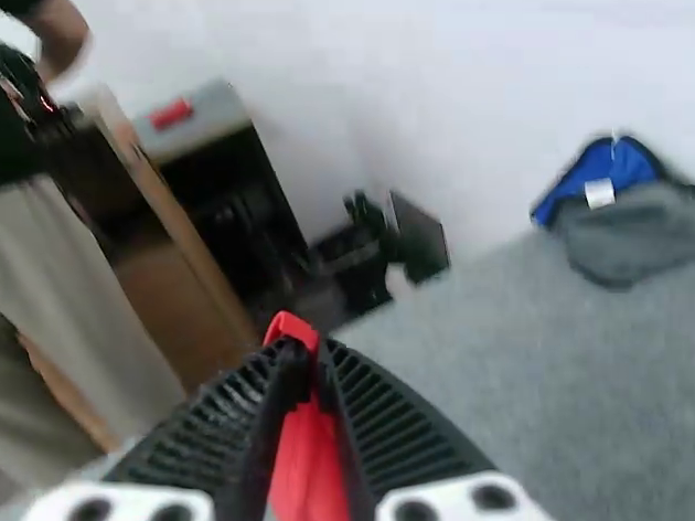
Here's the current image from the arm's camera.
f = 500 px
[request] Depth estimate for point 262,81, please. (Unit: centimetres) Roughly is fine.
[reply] The depth is 144 cm.
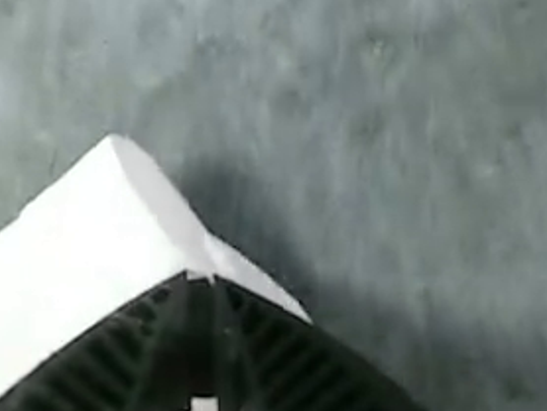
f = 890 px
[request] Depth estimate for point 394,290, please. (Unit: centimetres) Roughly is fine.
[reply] The depth is 14 cm.
